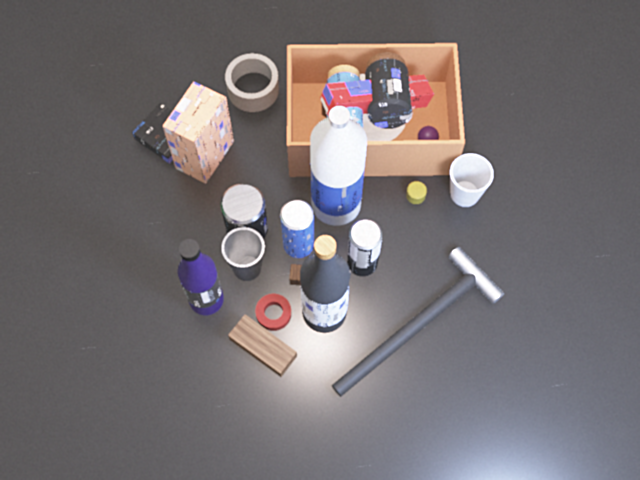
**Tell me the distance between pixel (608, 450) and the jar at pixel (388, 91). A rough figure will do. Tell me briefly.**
Straight line: 0.7 m.

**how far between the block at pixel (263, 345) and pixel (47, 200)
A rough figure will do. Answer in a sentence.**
It comes to 0.5 m.

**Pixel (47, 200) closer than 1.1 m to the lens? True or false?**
False.

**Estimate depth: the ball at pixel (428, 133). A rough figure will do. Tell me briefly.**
Approximately 1.7 m.

